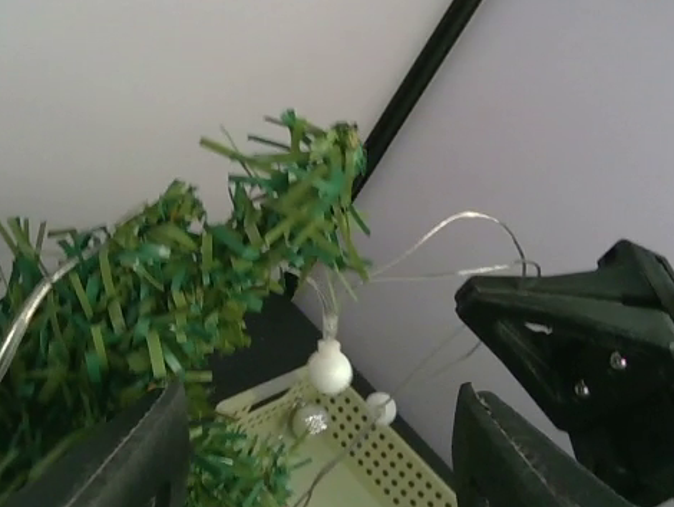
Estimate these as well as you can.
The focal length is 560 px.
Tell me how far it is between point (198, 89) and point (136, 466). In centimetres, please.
Roughly 59.3 centimetres.
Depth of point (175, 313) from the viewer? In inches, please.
Roughly 4.7 inches.
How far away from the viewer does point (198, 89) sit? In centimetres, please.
Roughly 61.4 centimetres.
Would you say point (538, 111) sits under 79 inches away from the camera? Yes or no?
Yes.
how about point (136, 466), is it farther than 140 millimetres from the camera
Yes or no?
No.
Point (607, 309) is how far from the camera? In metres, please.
Roughly 0.226 metres.
